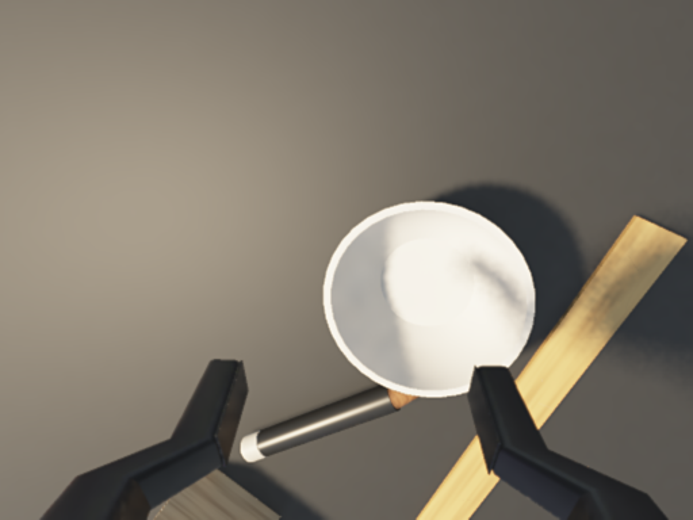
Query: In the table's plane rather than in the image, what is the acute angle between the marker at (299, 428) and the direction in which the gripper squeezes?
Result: Approximately 30 deg.
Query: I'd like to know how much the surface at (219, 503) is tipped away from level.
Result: Approximately 90 deg.
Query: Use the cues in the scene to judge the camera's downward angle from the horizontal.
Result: Approximately 69 deg.
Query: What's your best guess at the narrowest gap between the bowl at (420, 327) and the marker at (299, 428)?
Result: Approximately 1.4 cm.
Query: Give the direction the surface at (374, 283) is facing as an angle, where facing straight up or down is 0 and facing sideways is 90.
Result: Approximately 37 deg.
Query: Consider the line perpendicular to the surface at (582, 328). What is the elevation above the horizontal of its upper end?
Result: Approximately 90 deg.
